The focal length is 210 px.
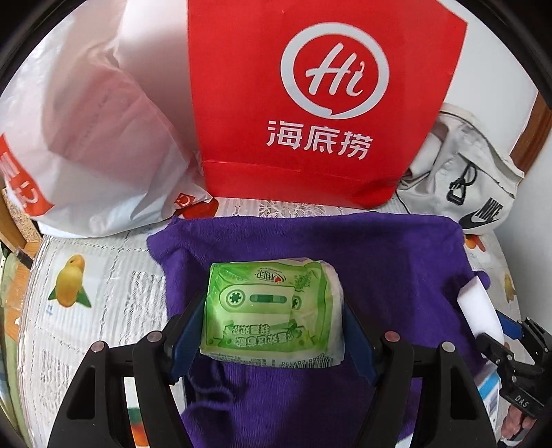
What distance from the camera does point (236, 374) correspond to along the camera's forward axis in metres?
0.138

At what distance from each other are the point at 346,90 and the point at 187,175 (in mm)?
181

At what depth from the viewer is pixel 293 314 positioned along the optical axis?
9.2 cm

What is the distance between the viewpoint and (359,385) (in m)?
0.140

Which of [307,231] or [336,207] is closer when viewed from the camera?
[307,231]

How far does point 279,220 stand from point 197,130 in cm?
11.3

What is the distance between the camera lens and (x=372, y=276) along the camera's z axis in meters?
0.200

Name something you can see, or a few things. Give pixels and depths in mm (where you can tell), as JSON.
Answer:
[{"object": "white sponge", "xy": [478, 307]}, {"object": "red paper bag", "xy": [311, 103], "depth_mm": 141}, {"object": "green tissue pack", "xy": [272, 310], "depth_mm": 93}, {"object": "purple towel", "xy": [380, 262], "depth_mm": 209}, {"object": "white plastic bag", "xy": [96, 138]}]

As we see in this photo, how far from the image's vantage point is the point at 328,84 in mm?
125

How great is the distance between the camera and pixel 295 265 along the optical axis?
0.111 m

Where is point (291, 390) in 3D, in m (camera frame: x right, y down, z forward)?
(0.014, 0.119, 0.136)

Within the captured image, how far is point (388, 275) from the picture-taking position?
202 millimetres

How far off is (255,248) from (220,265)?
0.079 meters

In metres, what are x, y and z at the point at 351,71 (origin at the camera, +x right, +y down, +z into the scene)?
(0.058, -0.125, 0.113)

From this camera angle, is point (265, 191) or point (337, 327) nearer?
point (337, 327)

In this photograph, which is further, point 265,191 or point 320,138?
point 265,191

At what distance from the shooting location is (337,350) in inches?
3.45

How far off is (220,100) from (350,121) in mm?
109
